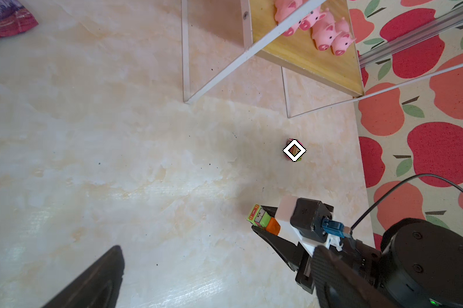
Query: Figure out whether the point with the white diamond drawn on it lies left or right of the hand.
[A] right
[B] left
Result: A
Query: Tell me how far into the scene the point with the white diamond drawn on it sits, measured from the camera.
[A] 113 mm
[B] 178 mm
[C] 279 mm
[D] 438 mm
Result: D
